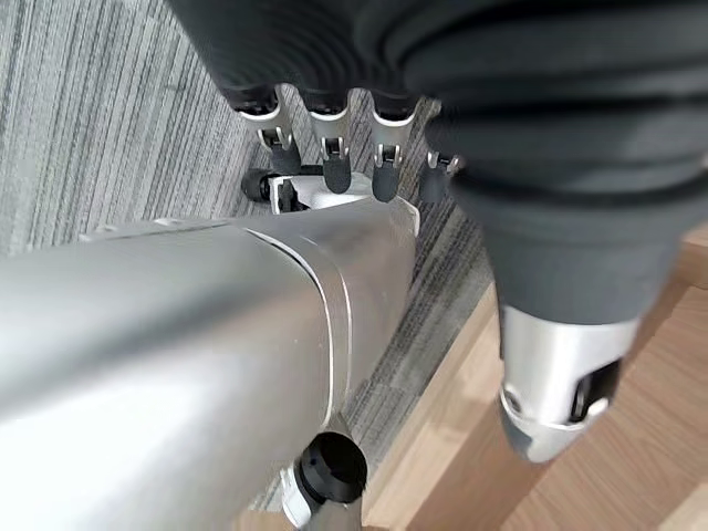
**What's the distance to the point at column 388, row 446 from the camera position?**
81.2 cm

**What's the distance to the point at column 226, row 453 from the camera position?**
9.3 cm

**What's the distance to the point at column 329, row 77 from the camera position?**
7.8 cm

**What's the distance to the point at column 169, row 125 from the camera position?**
53.6 cm

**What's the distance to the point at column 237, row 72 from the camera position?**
8.4 cm

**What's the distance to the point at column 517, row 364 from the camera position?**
7.2 cm

